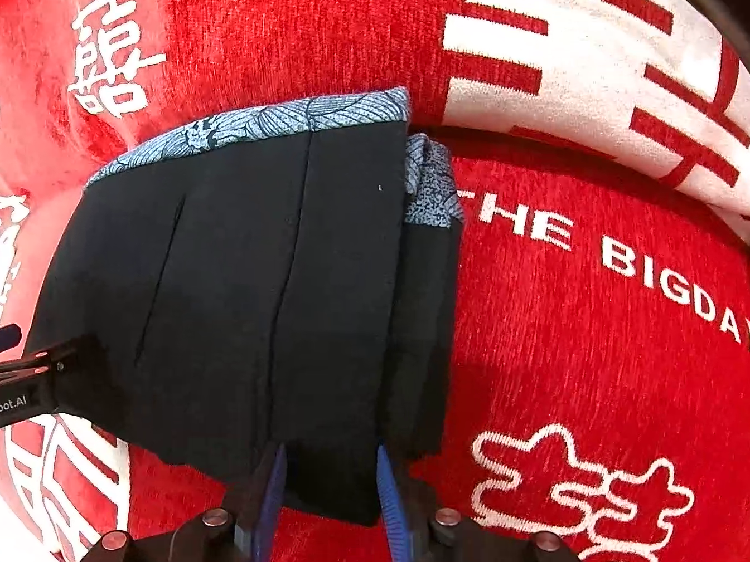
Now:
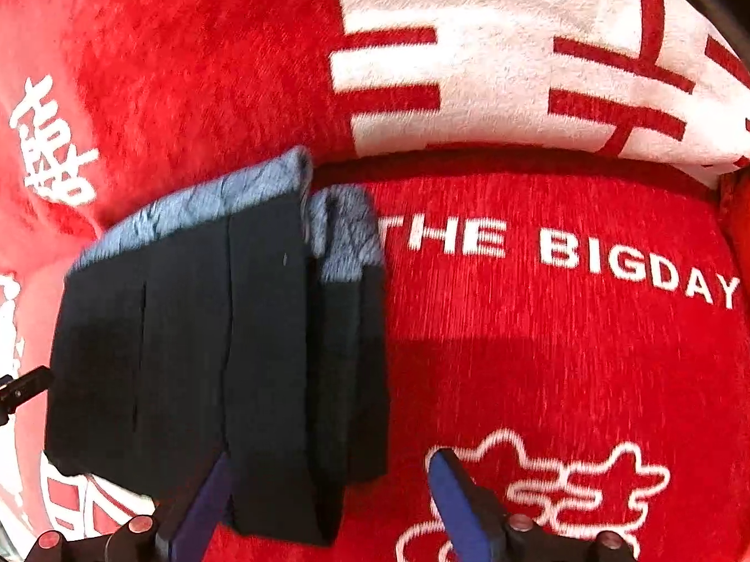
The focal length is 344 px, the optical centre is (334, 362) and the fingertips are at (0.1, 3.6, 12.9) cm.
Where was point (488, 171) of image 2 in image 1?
[558, 171]
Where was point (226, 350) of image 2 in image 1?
[285, 280]
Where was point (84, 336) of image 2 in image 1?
[91, 253]
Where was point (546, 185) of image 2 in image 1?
[609, 198]
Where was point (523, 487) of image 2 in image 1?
[569, 489]
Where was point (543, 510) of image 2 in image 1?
[584, 516]
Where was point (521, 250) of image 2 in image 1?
[585, 250]
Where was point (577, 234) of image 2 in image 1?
[635, 249]
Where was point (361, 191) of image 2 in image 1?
[445, 151]
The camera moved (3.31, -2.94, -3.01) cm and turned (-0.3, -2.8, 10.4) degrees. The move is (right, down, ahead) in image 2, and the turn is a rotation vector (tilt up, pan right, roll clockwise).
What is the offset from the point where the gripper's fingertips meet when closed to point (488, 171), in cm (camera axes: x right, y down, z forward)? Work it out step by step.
In image 1: (558, 171)
Lens distortion: too large to triangulate
Depth by eye ~ 20.4 cm
Right of the camera ~ 11.2 cm
Down from the camera ~ -13.9 cm
From the fingertips = (right, down, depth) - fingertips = (11.2, -13.9, 20.4) - (0.1, 3.6, 12.9) = (11.1, -17.5, 7.5) cm
Between the fingers? no
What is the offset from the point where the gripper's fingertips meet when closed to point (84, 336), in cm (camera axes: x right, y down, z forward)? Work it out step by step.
In image 1: (91, 253)
Lens distortion: too large to triangulate
Depth by eye ~ 21.5 cm
Right of the camera ~ -19.4 cm
Down from the camera ~ -2.0 cm
From the fingertips = (right, down, depth) - fingertips = (-19.4, -2.0, 21.5) - (0.1, 3.6, 12.9) = (-19.5, -5.6, 8.6) cm
Between the fingers? no
